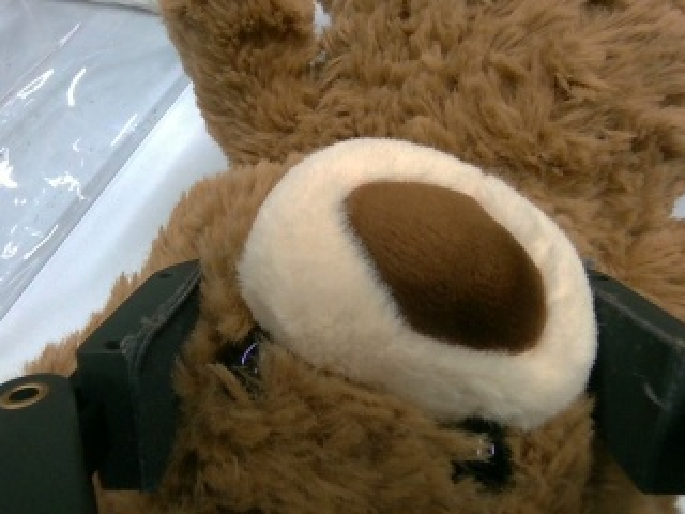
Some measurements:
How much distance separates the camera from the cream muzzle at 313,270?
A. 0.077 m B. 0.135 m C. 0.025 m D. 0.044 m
A
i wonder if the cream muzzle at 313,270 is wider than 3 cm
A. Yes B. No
A
